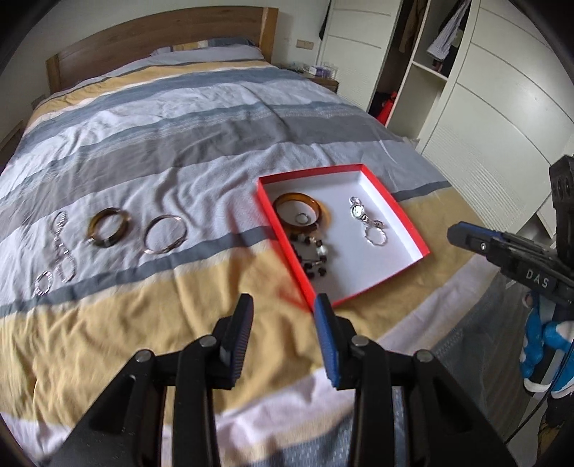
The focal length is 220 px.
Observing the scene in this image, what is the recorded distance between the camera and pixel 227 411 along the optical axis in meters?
0.169

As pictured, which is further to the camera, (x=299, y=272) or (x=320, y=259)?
(x=320, y=259)

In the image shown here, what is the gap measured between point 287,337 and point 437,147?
131.9cm

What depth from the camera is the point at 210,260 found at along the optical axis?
0.260 meters

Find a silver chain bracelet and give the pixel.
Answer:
(375, 239)

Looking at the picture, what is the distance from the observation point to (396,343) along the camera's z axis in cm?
22.5

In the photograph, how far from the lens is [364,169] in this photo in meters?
0.376

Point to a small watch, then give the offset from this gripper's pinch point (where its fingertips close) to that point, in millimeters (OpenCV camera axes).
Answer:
(358, 212), offset (123, -83, 216)

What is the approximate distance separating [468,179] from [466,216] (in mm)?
743

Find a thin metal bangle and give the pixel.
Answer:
(165, 234)

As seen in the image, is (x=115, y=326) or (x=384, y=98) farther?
(x=384, y=98)

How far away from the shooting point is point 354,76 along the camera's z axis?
4.192ft

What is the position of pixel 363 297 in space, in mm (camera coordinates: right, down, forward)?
(104, 72, 268)

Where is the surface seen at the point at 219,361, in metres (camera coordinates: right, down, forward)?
(-0.023, 0.043, 0.069)

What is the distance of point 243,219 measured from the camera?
0.305 meters

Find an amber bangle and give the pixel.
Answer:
(316,210)

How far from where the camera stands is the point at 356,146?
474mm

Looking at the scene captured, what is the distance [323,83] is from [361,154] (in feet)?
4.804

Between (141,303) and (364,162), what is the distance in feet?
1.573

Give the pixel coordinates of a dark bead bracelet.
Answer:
[314, 257]

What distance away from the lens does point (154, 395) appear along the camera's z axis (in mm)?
50

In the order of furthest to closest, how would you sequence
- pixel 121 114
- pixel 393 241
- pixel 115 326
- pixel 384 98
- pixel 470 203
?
1. pixel 384 98
2. pixel 470 203
3. pixel 121 114
4. pixel 393 241
5. pixel 115 326

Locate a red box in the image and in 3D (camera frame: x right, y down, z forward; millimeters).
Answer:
(402, 212), at (193, -48, 321)
